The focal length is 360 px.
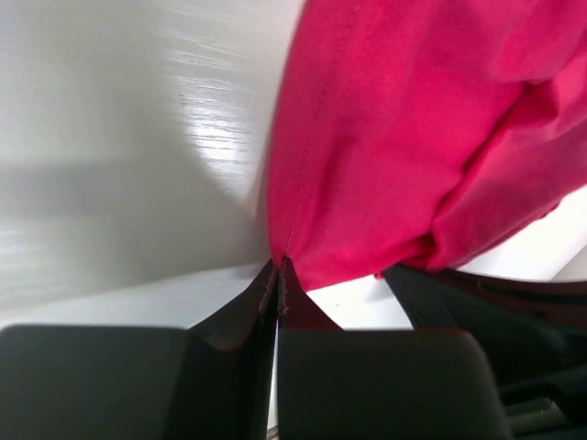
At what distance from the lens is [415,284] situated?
0.652 feet

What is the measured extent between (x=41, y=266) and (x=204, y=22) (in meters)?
0.08

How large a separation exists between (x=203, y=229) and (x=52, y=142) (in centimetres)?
5.2

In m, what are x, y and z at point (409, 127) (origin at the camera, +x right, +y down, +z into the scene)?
(0.046, -0.038, 0.141)

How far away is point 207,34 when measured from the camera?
8.4cm

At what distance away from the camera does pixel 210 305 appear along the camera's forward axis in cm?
15.2

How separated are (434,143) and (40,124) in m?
0.14

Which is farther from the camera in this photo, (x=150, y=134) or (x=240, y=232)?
(x=240, y=232)

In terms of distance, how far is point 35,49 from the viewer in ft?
0.23

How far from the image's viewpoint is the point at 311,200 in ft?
0.44

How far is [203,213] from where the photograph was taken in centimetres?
11.7

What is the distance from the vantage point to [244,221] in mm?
130

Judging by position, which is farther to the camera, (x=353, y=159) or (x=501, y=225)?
(x=501, y=225)

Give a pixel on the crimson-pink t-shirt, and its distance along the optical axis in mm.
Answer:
(413, 128), 144 mm

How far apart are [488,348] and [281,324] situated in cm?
14.4

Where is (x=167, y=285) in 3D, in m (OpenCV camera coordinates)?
(-0.046, 0.022, 0.130)

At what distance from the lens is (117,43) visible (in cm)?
7.5

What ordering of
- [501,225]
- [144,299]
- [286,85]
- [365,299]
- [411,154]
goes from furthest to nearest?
1. [365,299]
2. [501,225]
3. [411,154]
4. [144,299]
5. [286,85]
